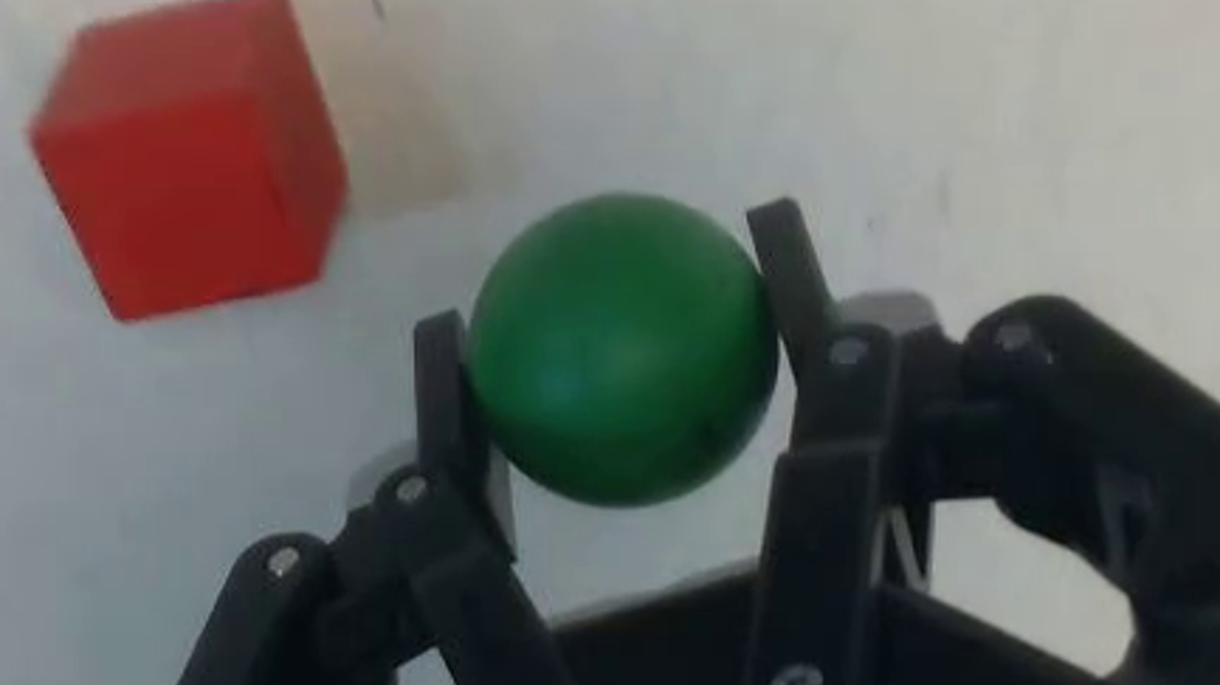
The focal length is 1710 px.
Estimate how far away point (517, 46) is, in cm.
38.2
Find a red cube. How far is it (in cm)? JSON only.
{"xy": [193, 153], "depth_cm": 35.2}
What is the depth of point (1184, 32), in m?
0.365
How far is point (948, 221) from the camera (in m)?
0.401
